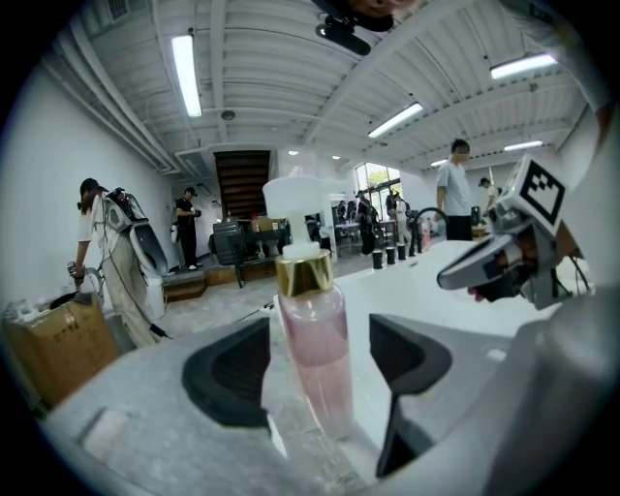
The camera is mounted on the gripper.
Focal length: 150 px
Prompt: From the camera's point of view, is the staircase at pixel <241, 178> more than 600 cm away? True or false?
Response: false

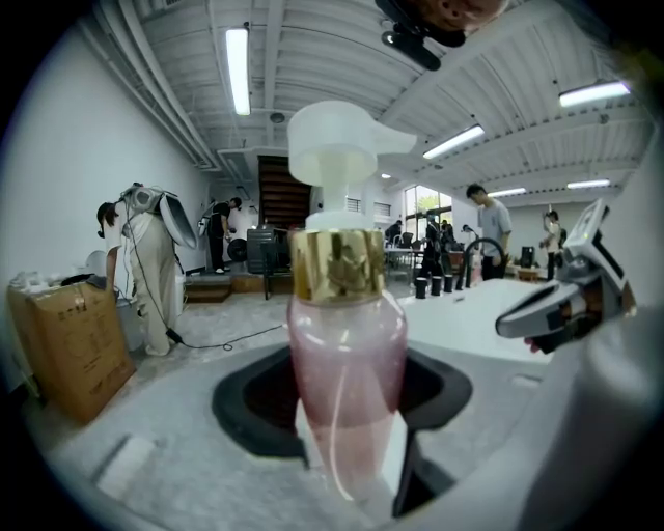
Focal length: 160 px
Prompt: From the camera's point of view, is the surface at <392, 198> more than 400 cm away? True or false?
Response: true

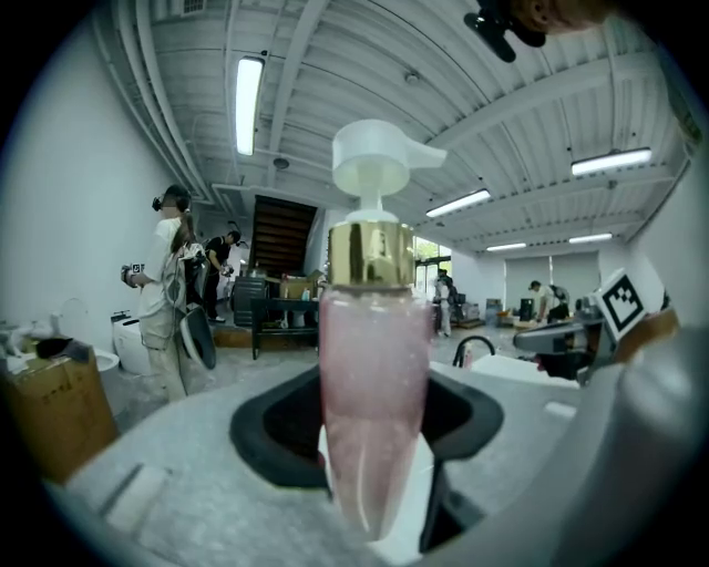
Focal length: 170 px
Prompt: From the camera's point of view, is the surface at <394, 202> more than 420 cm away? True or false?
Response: false

